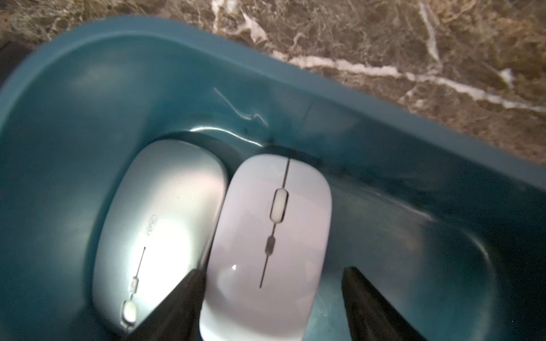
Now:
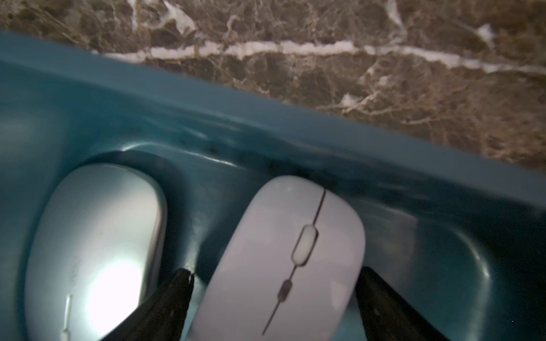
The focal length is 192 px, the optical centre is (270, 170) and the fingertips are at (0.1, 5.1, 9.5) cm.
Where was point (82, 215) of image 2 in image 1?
[160, 180]
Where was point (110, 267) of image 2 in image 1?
[179, 229]
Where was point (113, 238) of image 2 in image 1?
[186, 203]
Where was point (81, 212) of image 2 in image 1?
[159, 178]
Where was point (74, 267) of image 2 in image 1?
[151, 222]
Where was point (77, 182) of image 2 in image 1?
[156, 152]
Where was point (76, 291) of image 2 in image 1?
[149, 244]
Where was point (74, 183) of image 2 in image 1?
[154, 152]
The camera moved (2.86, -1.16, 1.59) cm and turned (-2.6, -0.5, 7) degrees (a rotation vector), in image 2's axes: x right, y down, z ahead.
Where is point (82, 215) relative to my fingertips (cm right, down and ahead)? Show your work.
In image 1: (160, 180)
Lens distortion: small
Without the rotation = (160, 180) rotated by (2.6, 0.5, -7) degrees = (164, 184)
Disparity in x = 164 − 82 = 82 px
Pixels from centre = 164 − 270 = -106 px
Depth = (focal length × move right − pixels from centre × move ahead) / disparity = (192 × 2.86 − (-106) × 1.59) / 82 = (549.12 − (-168.54)) / 82 = 717.66 / 82 = 8.8 cm
Right of the camera ≈ -8.7 cm
Down from the camera ≈ 1.9 cm
From the fingertips = (right, down, depth) − fingertips = (-8.7, 1.9, 8.8) − (0.1, 5.1, 9.5) = (-8.8, -3.2, -0.7) cm
Is that point where the fingertips would close? no
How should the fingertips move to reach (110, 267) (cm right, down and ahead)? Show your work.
In image 1: (179, 229)
Lens distortion: small
Without the rotation = (179, 229) rotated by (2.6, 0.5, -7) degrees = (189, 230)
Disparity in x = 189 − 110 = 79 px
Pixels from centre = 189 − 270 = -81 px
Depth = (focal length × move right − pixels from centre × move ahead) / disparity = (192 × 2.86 − (-81) × 1.59) / 79 = (549.12 − (-128.79)) / 79 = 677.91 / 79 = 8.6 cm
Right of the camera ≈ -7.2 cm
Down from the camera ≈ 4.1 cm
From the fingertips = (right, down, depth) − fingertips = (-7.2, 4.1, 8.6) − (0.1, 5.1, 9.5) = (-7.3, -1.0, -0.9) cm
Is that point where the fingertips would close? no
